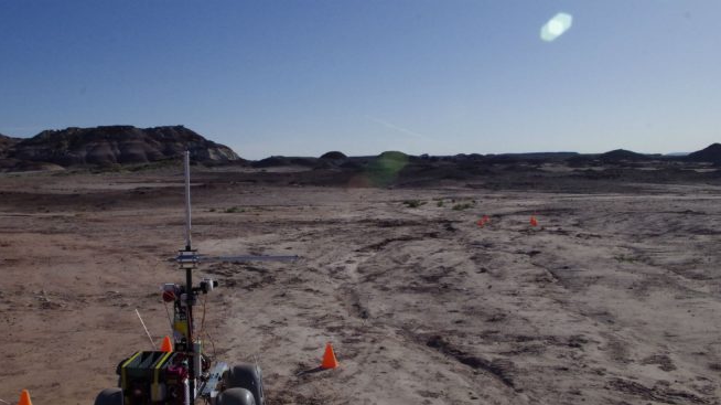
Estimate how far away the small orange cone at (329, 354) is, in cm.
893.8
